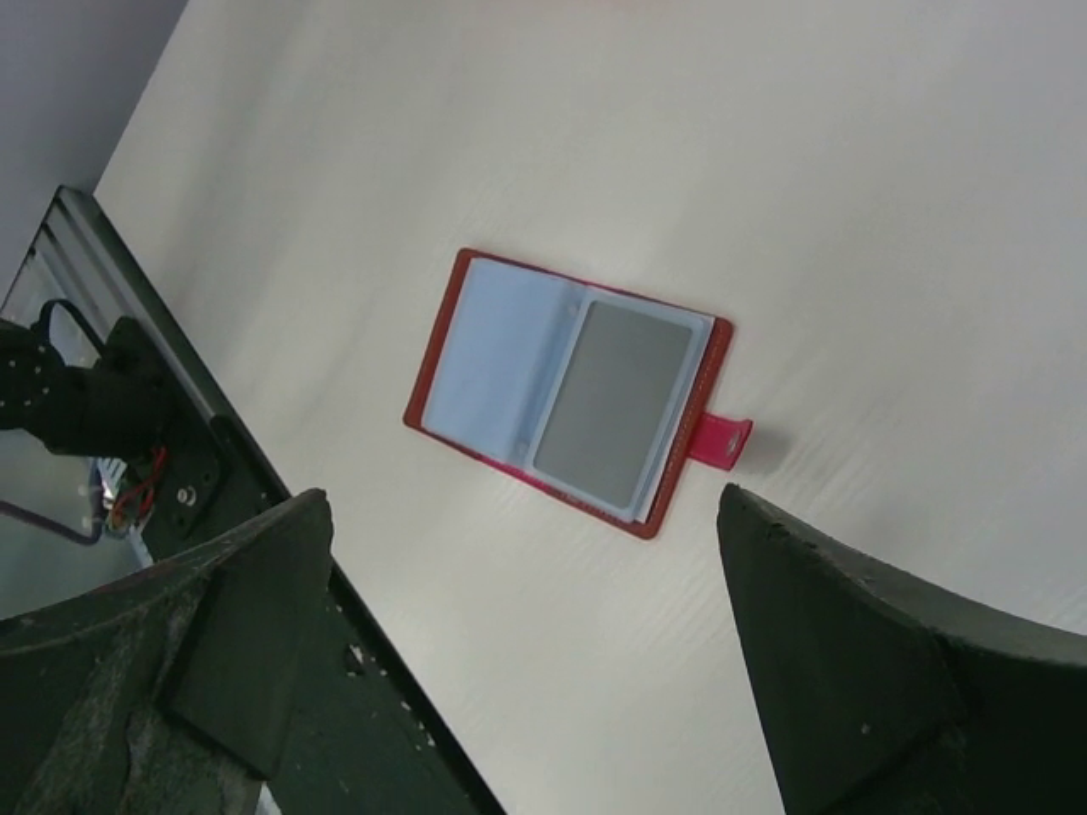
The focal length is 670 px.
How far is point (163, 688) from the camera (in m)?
0.080
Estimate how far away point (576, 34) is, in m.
0.350
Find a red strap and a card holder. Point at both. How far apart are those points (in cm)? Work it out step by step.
Red strap: at (719, 440), depth ≈ 28.4 cm
Card holder: at (571, 382), depth ≈ 31.8 cm
Difference across the image ≈ 6.7 cm
Depth difference = 31.8 − 28.4 = 3.4 cm
Straight-line distance = √(difference across the image² + depth difference²) = √(6.7² + 3.4²) = 7.5 cm
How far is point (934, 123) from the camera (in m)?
0.258
